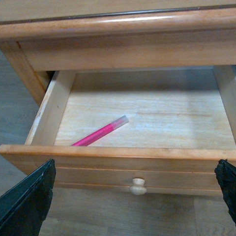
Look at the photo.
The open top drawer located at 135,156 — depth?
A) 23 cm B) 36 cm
A
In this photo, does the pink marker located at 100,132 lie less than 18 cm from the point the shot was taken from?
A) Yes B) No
B
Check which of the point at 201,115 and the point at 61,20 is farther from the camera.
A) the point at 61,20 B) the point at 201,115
B
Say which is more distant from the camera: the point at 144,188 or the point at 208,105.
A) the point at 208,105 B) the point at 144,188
A
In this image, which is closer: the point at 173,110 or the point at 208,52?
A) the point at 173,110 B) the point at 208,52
B
